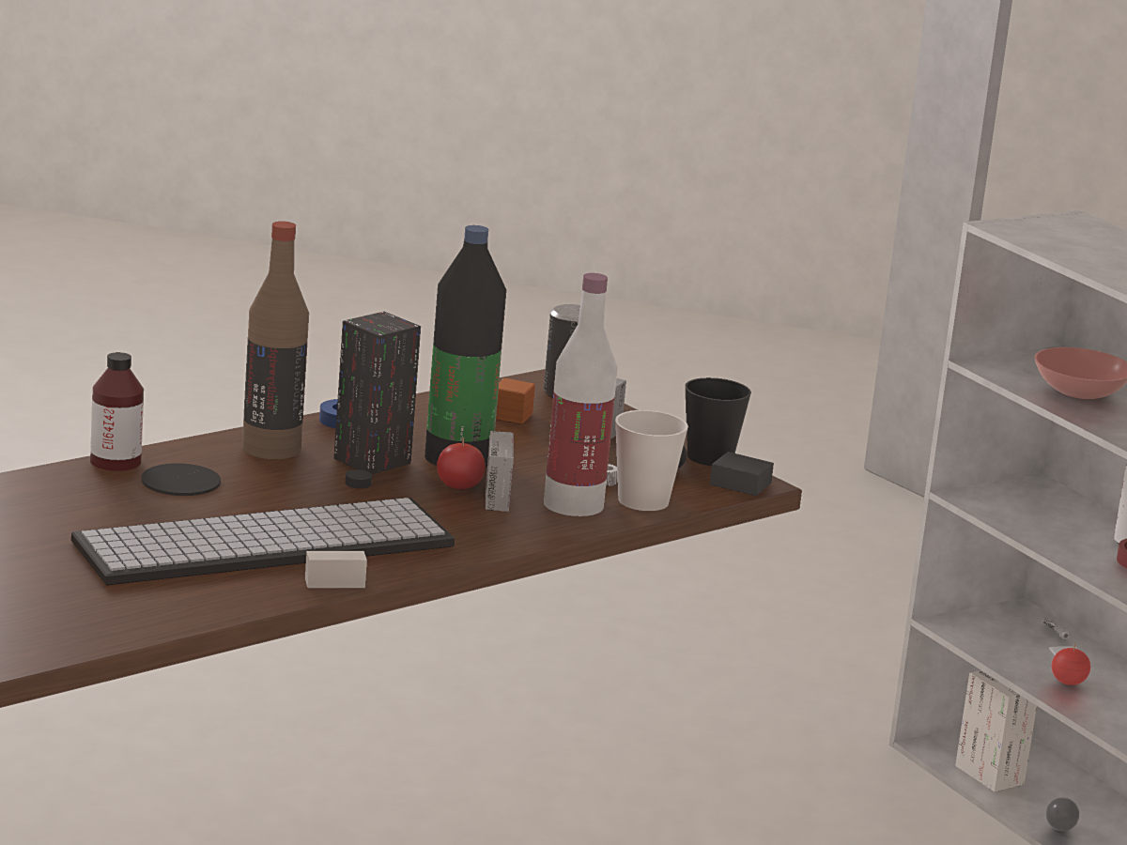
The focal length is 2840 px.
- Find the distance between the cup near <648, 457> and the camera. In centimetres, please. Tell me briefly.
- The depth is 353 cm.
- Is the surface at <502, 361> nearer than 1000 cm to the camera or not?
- Yes
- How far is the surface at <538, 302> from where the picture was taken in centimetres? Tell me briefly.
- 689 cm or so.
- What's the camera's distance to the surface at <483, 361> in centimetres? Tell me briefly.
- The camera is 359 cm from the surface at <483, 361>.
